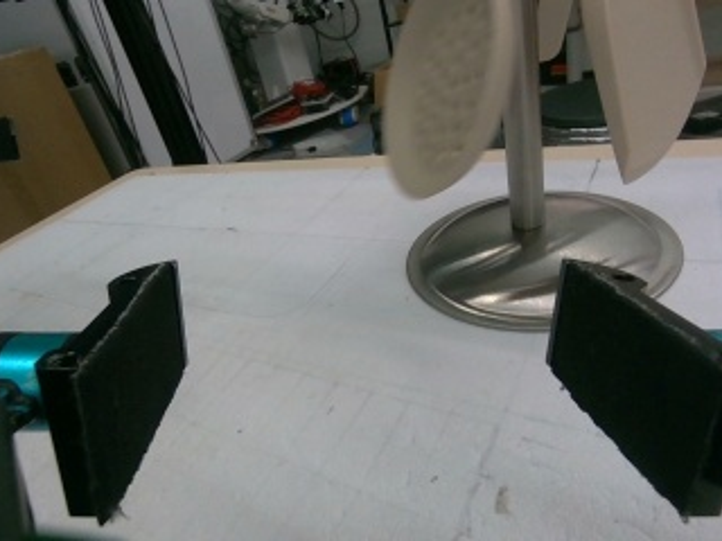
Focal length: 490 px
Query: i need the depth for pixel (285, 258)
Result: Approximately 36.4 cm
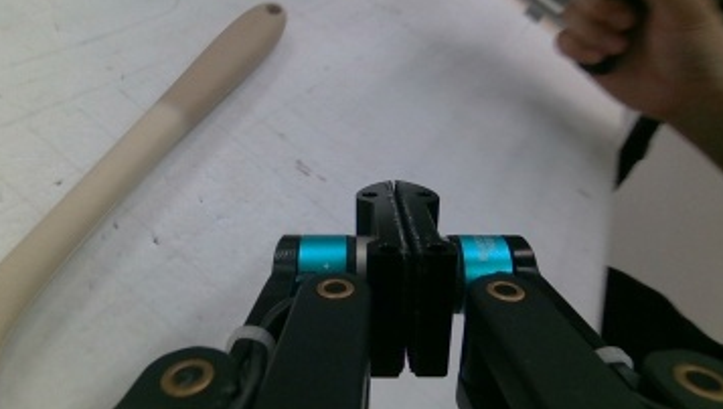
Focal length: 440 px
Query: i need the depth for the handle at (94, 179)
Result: Approximately 15.5 cm
